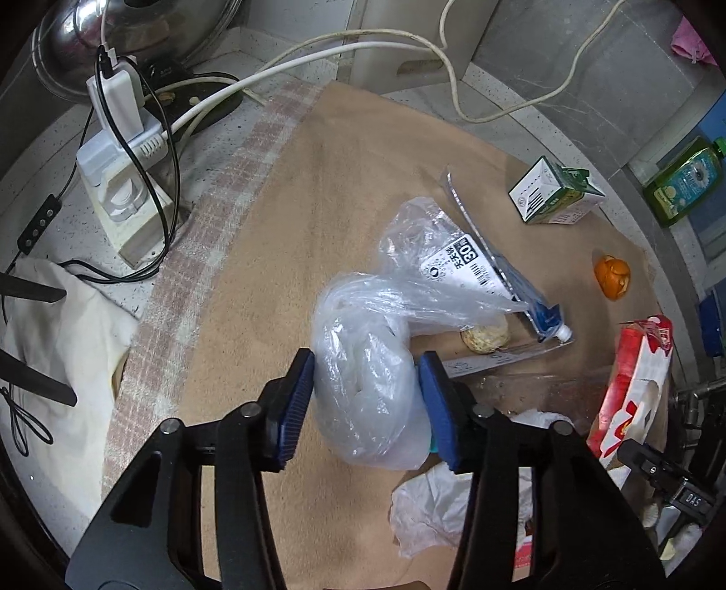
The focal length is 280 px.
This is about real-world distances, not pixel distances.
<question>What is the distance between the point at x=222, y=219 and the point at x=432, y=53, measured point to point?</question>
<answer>approx. 0.354 m</answer>
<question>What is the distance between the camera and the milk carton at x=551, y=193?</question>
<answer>approx. 0.201 m</answer>
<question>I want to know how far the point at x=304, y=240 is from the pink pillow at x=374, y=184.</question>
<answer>not in this picture</answer>
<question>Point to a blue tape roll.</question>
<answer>can't see any blue tape roll</answer>
